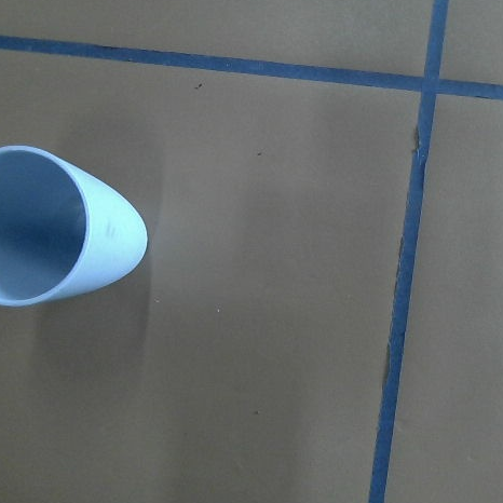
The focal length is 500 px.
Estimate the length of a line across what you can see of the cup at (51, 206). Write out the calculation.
True span: about 7.1 cm
Edges: (51, 153), (51, 299)
Span in pixels = 299 - 153 = 146 px
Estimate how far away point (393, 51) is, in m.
0.342
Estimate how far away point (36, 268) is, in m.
0.305
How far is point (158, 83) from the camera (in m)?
0.353
